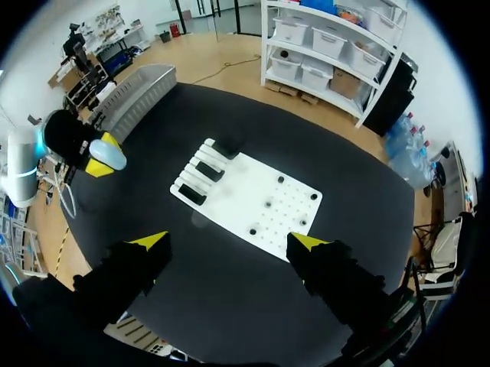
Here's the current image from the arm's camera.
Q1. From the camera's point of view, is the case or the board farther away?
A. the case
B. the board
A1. B. the board

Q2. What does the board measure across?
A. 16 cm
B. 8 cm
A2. A. 16 cm

